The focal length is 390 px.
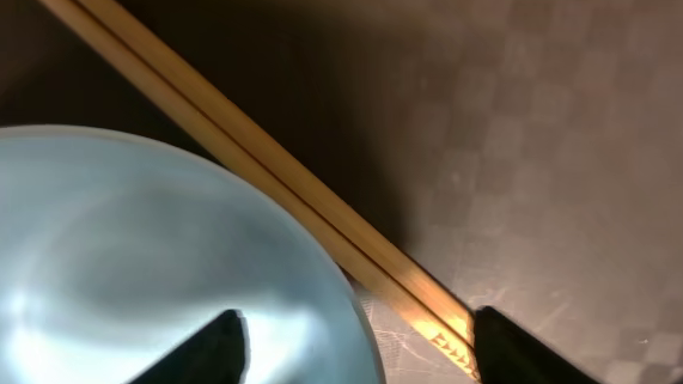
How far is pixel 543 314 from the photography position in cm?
13.0

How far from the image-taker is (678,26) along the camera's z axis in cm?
11.7

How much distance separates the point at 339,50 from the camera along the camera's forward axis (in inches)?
4.49

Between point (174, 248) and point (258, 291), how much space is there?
2.7 centimetres

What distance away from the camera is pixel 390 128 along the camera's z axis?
0.388 ft

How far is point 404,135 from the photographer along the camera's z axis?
4.67 inches

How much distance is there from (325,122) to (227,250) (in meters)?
0.047

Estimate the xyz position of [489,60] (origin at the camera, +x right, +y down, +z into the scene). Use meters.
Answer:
(0.045, -0.040, 0.116)

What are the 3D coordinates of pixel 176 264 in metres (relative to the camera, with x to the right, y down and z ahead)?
(-0.048, 0.021, 0.114)

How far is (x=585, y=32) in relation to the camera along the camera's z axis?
0.116 metres

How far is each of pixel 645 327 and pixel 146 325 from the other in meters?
0.167

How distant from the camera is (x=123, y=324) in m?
0.118

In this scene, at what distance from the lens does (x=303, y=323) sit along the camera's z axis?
0.372ft

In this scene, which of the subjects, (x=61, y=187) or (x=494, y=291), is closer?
(x=61, y=187)

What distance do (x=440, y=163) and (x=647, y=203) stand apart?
0.073 m

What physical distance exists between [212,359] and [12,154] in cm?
6.4

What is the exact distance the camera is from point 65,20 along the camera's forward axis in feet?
0.350

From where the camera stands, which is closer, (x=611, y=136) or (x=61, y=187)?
(x=61, y=187)

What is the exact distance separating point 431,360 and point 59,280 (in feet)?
0.384

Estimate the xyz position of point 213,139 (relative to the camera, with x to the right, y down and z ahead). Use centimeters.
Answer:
(-3.6, -1.5, 11.2)
